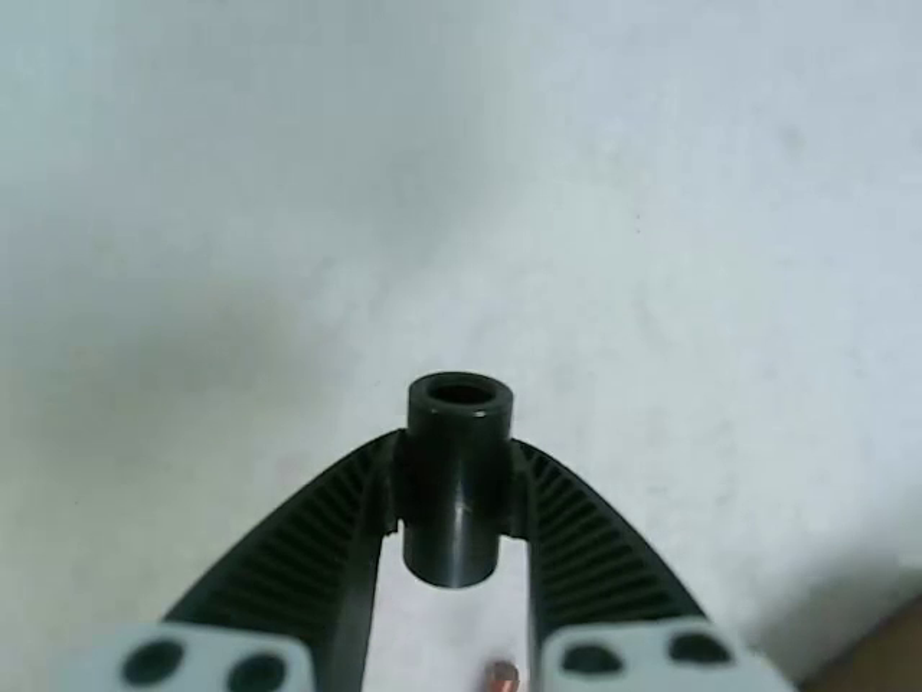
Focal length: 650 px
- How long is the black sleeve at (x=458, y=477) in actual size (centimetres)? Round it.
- I'd put the black sleeve at (x=458, y=477) at 4 cm.
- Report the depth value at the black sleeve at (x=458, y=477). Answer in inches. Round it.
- I'd say 5 in.
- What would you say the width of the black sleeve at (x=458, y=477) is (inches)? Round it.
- Around 1 in, I'd say.
